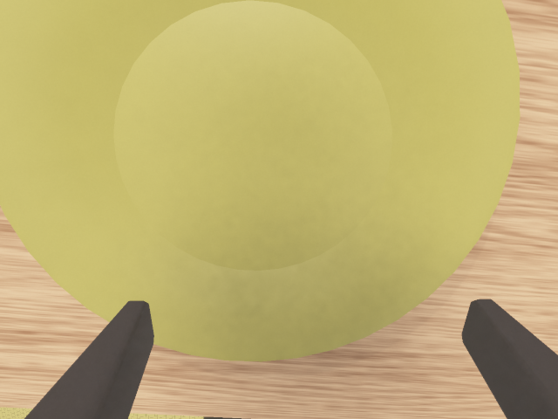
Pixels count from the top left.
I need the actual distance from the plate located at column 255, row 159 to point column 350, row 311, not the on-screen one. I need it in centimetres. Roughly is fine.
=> They're about 9 cm apart.
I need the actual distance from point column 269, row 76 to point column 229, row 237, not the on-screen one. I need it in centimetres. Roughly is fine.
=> They're about 8 cm apart.
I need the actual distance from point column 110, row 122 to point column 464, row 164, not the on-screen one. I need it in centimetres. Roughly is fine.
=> They're about 15 cm apart.
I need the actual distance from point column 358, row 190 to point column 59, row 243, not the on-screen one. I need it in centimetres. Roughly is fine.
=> They're about 13 cm apart.
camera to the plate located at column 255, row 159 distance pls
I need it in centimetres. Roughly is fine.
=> It's 17 cm away.
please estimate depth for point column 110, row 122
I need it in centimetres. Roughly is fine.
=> Around 16 cm.
